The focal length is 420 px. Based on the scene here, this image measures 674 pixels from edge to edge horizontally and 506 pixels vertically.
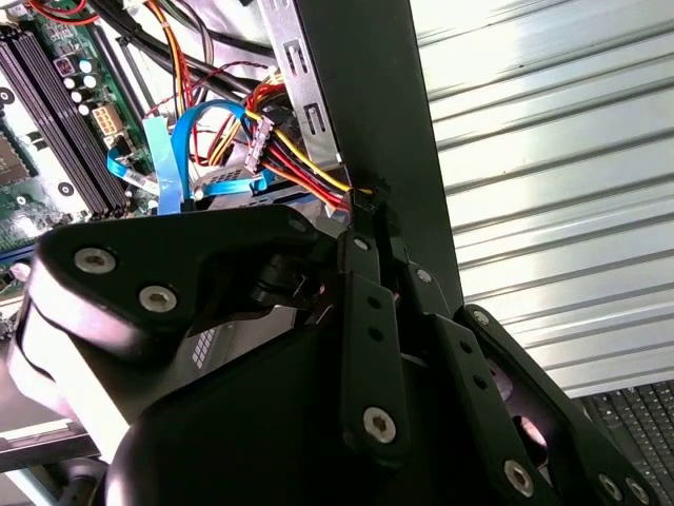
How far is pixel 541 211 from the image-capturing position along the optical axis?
1.202ft

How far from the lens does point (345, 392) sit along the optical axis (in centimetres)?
6.8

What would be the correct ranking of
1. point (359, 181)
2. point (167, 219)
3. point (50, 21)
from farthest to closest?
point (50, 21) > point (359, 181) > point (167, 219)

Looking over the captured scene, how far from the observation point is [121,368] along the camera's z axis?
0.071 m

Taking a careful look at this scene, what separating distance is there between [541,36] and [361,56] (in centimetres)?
22.2

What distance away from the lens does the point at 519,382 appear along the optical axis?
104mm

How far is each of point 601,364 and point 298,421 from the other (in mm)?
496

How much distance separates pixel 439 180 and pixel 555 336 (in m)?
0.349

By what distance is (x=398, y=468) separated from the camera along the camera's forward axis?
62 millimetres

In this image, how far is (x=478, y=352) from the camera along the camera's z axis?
0.095 meters

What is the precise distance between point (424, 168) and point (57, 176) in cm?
30.6

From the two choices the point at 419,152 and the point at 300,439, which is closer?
the point at 300,439

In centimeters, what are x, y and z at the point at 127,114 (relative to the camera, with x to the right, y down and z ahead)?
(-15.3, -10.1, 30.5)

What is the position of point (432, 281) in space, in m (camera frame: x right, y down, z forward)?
(0.029, 0.009, 0.124)

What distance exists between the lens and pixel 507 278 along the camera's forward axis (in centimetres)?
40.2

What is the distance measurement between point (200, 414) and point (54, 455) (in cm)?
26.5

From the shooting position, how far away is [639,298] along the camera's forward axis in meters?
0.411

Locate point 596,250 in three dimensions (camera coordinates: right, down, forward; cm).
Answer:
(24.4, -0.1, 38.6)

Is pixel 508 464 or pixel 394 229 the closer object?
pixel 508 464

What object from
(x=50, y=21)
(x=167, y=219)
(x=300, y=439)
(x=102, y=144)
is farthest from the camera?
(x=102, y=144)

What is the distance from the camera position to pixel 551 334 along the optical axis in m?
0.433

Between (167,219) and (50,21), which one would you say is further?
(50,21)

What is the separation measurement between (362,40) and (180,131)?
0.073 m
